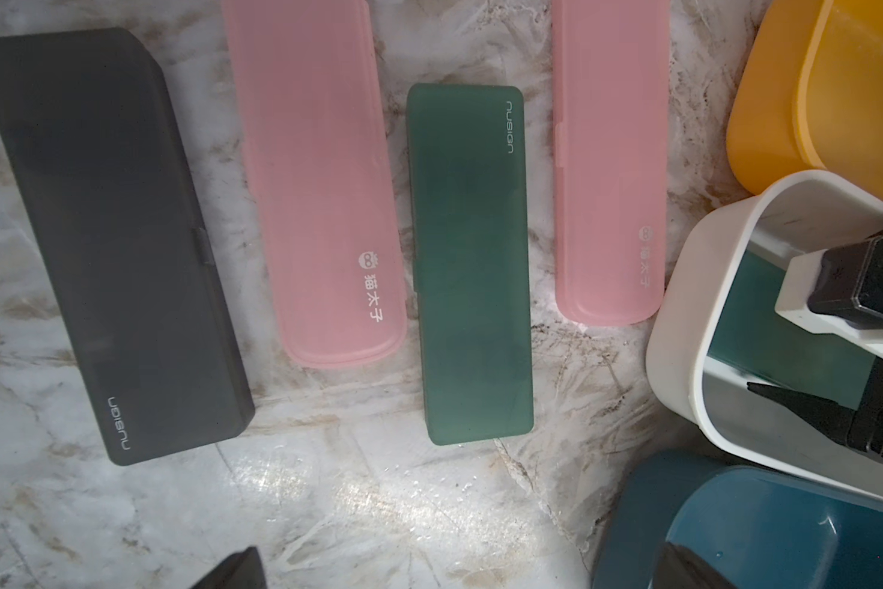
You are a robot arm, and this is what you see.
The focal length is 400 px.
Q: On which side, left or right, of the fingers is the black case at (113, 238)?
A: left
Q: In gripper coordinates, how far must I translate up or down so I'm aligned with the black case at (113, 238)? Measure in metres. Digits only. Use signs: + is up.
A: 0.040
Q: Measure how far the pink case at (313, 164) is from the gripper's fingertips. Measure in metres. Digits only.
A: 0.206
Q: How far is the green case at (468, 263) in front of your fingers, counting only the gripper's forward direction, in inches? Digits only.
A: 6.7
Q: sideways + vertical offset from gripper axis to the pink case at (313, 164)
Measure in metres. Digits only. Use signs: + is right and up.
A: -0.080, 0.068
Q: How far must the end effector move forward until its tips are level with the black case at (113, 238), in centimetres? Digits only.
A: 13.7
